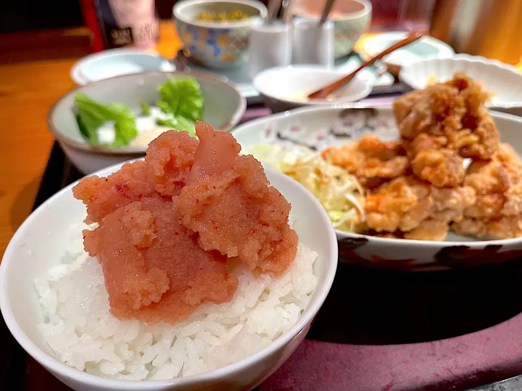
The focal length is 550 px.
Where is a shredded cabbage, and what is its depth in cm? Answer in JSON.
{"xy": [316, 180], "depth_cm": 32.1}
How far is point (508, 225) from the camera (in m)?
0.293
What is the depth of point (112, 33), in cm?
54.2
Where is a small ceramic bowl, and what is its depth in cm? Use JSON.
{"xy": [132, 96], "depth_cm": 40.5}
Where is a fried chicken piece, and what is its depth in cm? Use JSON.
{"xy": [414, 207], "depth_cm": 29.3}
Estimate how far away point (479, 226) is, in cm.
30.0
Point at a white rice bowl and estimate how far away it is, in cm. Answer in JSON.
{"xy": [165, 341], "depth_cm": 22.9}
